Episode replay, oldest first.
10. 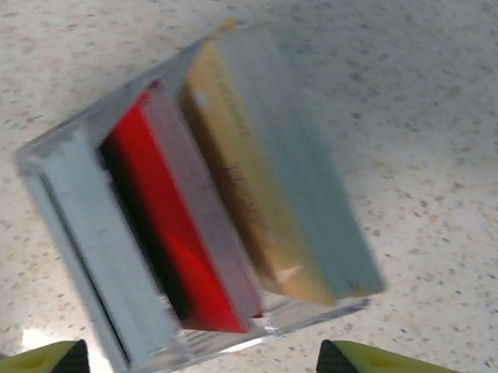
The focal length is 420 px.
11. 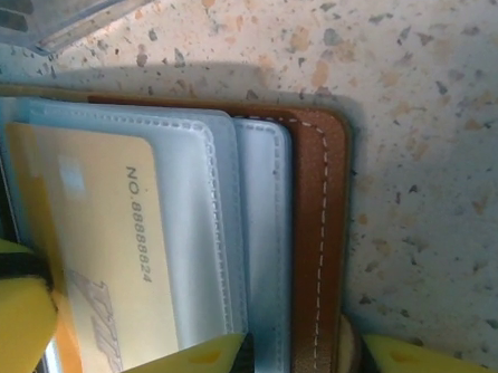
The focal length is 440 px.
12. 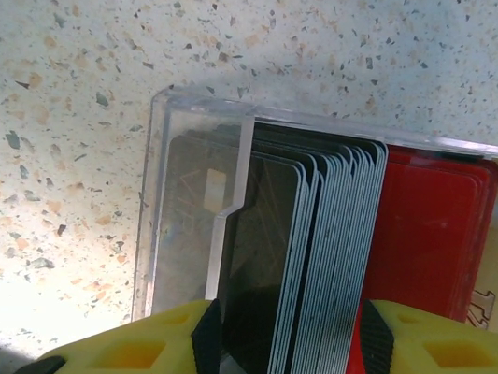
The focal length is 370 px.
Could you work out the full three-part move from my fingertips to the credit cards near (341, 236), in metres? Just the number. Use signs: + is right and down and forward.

(+0.011, -0.023, +0.003)

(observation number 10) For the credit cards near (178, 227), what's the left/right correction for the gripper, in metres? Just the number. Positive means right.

-0.008

